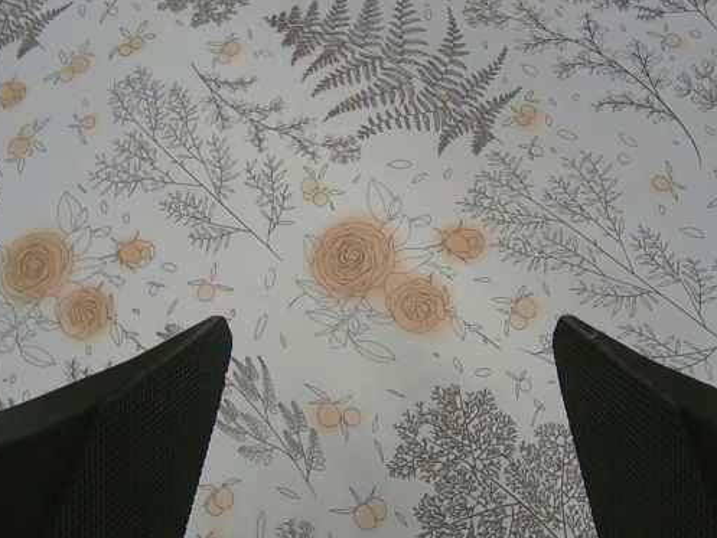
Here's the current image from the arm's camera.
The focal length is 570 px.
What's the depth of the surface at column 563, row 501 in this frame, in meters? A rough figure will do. Roughly 0.24 m from the viewpoint.
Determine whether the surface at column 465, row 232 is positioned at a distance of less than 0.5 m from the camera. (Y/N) Y
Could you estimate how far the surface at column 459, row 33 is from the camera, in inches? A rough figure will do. That's 13 in.
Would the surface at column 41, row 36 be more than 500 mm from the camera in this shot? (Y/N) N
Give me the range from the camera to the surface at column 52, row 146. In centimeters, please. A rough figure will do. I'd say 33 cm.
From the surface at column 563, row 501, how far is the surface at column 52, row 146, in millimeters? Close to 328 mm.
